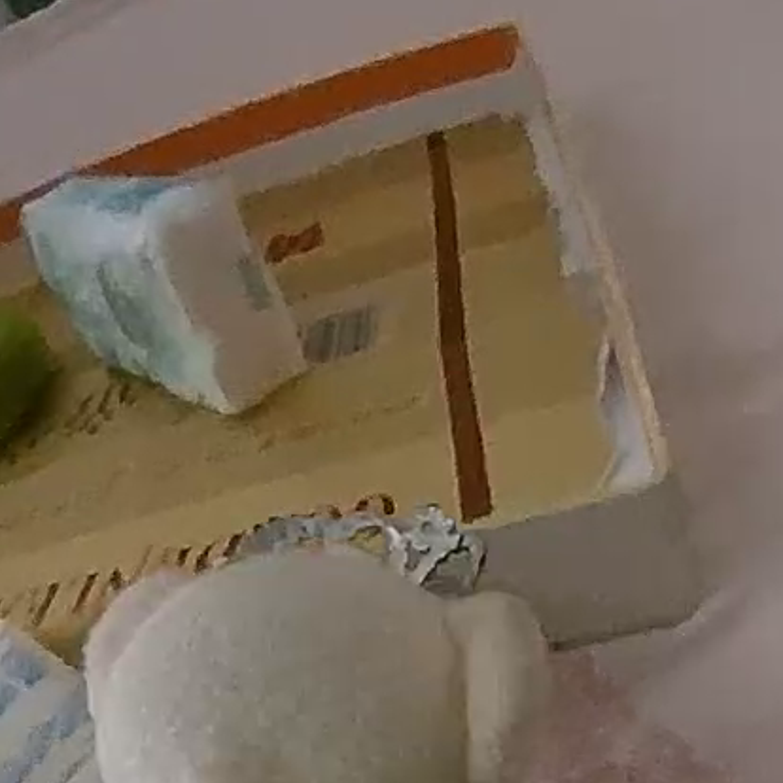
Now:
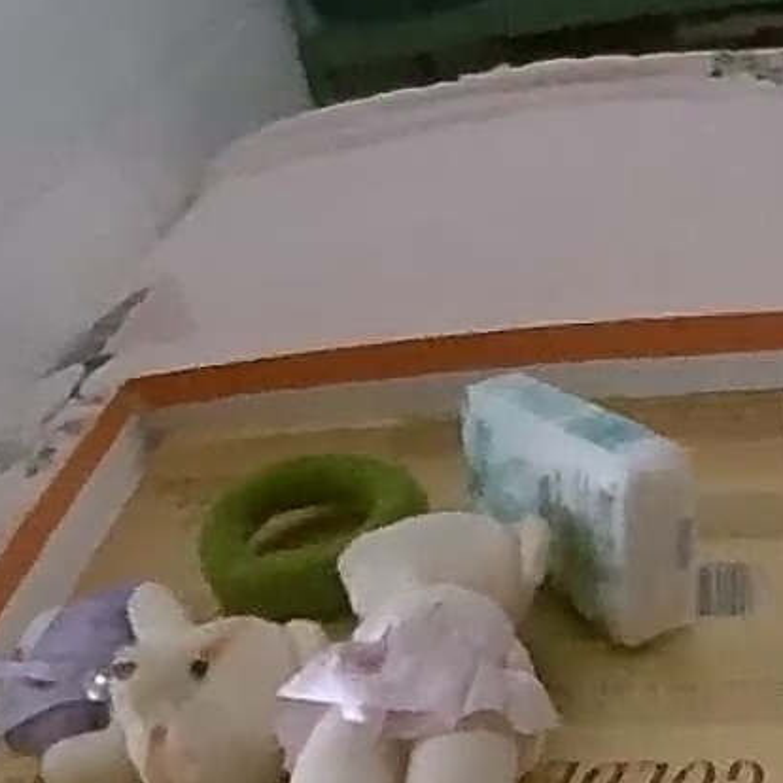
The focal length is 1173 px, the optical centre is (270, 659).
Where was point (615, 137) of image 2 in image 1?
out of view
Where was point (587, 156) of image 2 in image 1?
out of view
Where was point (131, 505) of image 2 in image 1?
out of view
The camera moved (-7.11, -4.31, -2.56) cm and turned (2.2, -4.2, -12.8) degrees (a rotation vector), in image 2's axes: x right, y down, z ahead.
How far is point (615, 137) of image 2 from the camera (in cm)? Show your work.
Match in image 1: out of view, so can't triangulate
Depth by eye ≈ 61.6 cm
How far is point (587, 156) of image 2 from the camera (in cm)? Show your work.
Match in image 1: out of view, so can't triangulate
Depth by eye ≈ 61.2 cm
